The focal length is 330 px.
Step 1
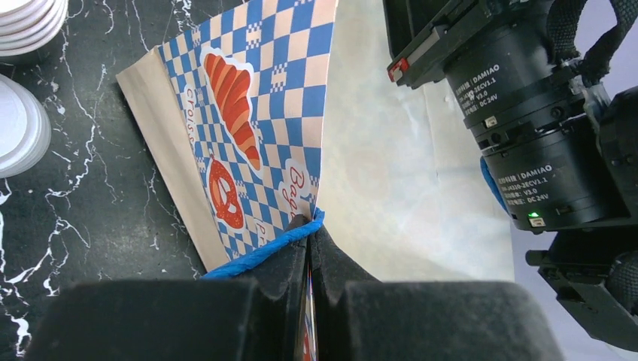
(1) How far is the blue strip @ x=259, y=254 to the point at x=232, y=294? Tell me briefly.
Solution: I get 2.5 in.
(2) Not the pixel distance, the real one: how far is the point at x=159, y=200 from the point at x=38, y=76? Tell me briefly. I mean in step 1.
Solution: Roughly 6.3 in.
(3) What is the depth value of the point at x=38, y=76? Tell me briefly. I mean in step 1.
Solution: Close to 11.8 in.
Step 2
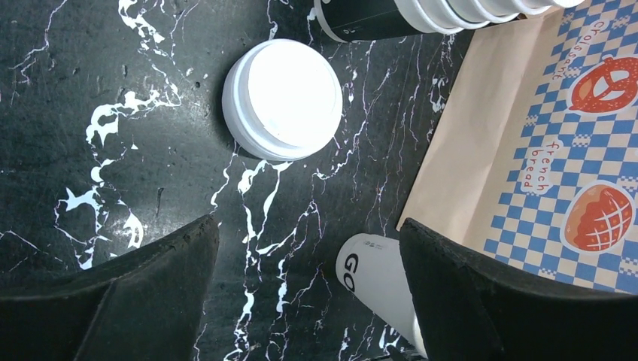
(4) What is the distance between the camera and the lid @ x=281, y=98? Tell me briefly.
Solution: It's about 9.0 in away.
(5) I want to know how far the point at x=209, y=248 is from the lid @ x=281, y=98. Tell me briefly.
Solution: My estimate is 5.1 in.
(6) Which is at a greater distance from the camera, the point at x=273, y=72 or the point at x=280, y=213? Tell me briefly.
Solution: The point at x=280, y=213 is deeper.
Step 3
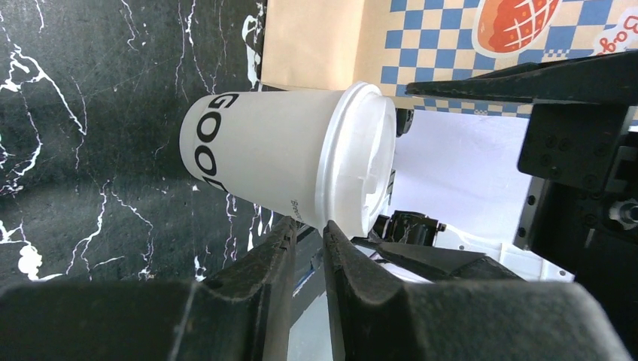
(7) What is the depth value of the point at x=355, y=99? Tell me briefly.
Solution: About 5.9 in from the camera.
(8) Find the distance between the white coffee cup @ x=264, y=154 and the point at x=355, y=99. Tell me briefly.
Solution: ~2.0 in
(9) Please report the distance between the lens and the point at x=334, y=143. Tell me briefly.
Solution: Roughly 5.6 in from the viewpoint.
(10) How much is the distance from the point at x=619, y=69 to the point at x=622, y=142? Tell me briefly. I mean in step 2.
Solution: approx 2.7 in
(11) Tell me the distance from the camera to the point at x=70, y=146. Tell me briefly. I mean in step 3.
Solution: It's about 5.8 in away.
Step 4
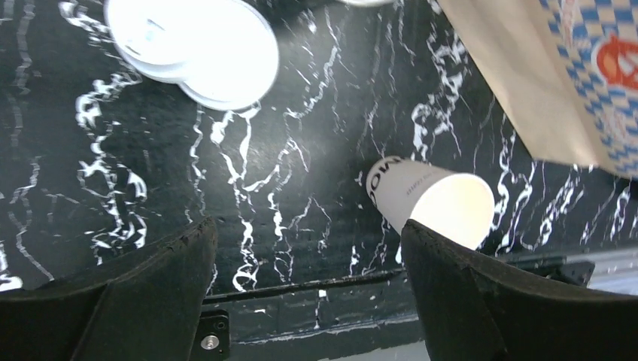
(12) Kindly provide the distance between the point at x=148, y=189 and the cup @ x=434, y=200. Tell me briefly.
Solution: Looks like 10.3 in.
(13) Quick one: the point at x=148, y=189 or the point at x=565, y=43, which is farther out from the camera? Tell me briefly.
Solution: The point at x=148, y=189.
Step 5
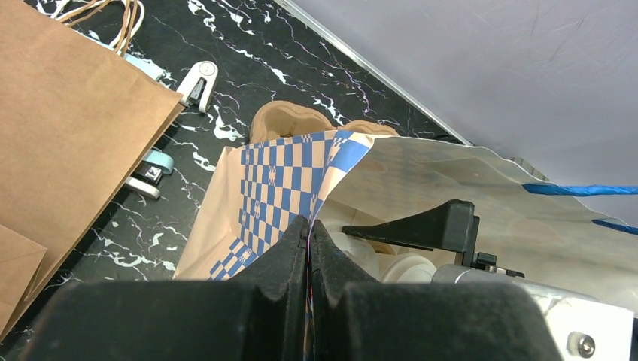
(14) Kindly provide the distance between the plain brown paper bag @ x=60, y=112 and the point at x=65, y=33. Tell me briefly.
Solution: Looks like 3.8 in.
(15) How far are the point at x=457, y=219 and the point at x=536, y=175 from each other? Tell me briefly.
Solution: That's roughly 23.6 in.
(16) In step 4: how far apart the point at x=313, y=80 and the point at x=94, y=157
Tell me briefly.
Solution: Best guess: 8.3 in.
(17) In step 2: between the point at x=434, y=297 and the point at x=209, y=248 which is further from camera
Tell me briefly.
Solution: The point at x=209, y=248 is the more distant one.
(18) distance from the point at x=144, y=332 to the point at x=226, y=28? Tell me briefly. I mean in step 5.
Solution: Close to 20.6 in.
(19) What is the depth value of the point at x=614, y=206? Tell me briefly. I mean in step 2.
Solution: It's 9.3 in away.
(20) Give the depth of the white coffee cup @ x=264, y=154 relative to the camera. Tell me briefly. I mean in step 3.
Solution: Maybe 6.3 in.
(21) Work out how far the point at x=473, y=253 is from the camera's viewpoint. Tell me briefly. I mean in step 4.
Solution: It's roughly 3.8 in from the lens.
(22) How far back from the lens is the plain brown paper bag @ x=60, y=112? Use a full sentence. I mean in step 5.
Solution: The camera is 13.2 in from the plain brown paper bag @ x=60, y=112.
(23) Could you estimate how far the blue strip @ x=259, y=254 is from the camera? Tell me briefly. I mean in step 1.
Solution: The blue strip @ x=259, y=254 sits about 3.7 in away.
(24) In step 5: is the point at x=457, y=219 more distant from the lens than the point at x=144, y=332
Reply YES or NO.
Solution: YES
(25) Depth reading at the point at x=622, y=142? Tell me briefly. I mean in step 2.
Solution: I'd estimate 9.7 in.
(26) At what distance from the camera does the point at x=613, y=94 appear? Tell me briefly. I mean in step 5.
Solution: 16.7 in, roughly.
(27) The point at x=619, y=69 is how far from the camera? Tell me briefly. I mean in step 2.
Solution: It's roughly 10.5 in from the lens.
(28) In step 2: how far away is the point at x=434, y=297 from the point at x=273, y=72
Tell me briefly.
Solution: I'd say 7.1 in.
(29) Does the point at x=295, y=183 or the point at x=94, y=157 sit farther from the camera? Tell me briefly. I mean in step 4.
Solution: My answer is the point at x=295, y=183.
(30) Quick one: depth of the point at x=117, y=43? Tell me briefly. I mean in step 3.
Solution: I'd say 6.2 in.
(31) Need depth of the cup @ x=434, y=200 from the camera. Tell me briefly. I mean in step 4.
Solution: Around 10.8 in.
